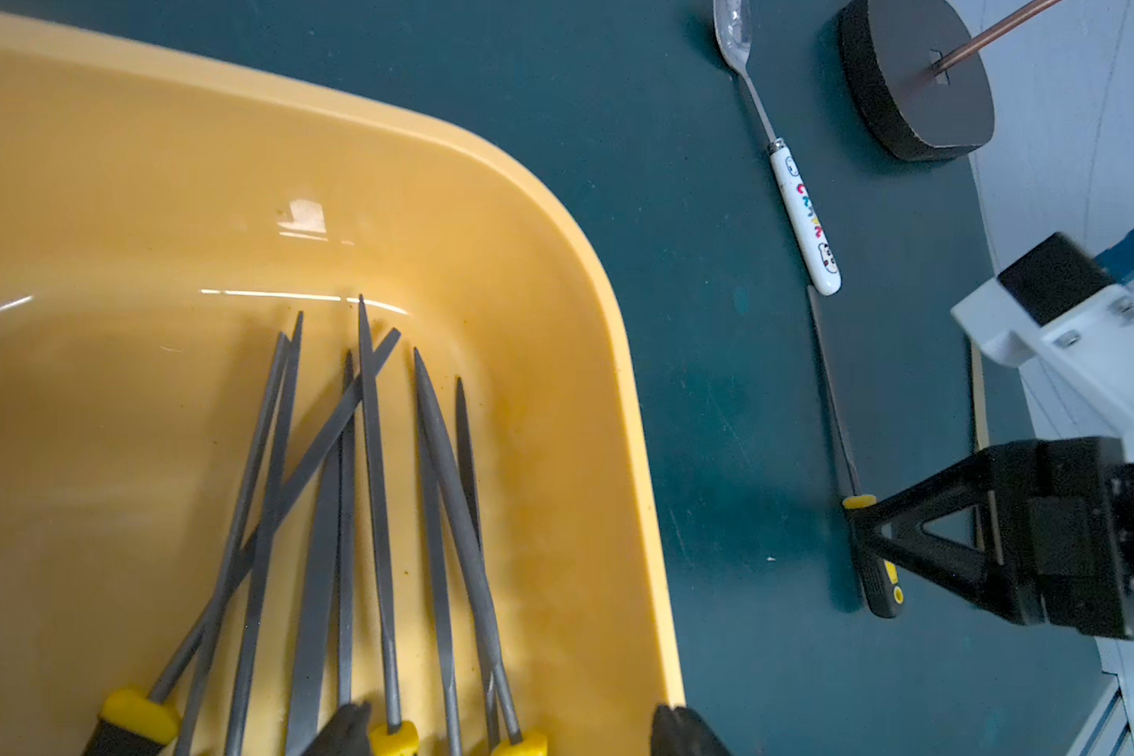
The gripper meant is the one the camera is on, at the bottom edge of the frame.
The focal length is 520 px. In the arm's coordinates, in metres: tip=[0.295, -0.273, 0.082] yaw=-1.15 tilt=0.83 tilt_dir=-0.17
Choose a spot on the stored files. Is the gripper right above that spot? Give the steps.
Stored files: at (376, 507)
Going straight down, the gripper lands at: (399, 669)
Gap right in the picture ≈ -0.010 m
Gap up in the picture ≈ 0.044 m
Picture right, in the arm's axes = (cos(yaw), sin(yaw)) = (cos(-1.15), sin(-1.15)) = (0.408, -0.913)
Picture up, in the arm's axes = (-sin(yaw), cos(yaw)) = (0.913, 0.408)
Move = gap right * picture right + gap up * picture up = -0.010 * (0.408, -0.913) + 0.044 * (0.913, 0.408) = (0.036, 0.027) m
New position = tip + move = (0.295, -0.273) + (0.036, 0.027) = (0.331, -0.246) m
Distance to move = sqrt(0.036^2 + 0.027^2) = 0.045 m
Lined up (within 0.02 m)? 0.045 >= 0.02, so no
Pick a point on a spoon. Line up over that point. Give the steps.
Spoon: at (804, 203)
Going straight down, the gripper lands at: (399, 669)
Gap right in the picture ≈ 0.218 m
Gap up in the picture ≈ 0.210 m
Picture right, in the arm's axes = (cos(yaw), sin(yaw)) = (cos(-1.15), sin(-1.15)) = (0.408, -0.913)
Picture up, in the arm's axes = (-sin(yaw), cos(yaw)) = (0.913, 0.408)
Move = gap right * picture right + gap up * picture up = 0.218 * (0.408, -0.913) + 0.210 * (0.913, 0.408) = (0.281, -0.113) m
New position = tip + move = (0.295, -0.273) + (0.281, -0.113) = (0.576, -0.386) m
Distance to move = sqrt(0.281^2 + (-0.113)^2) = 0.303 m
Lined up before the move (within 0.02 m)? 0.303 >= 0.02, so no
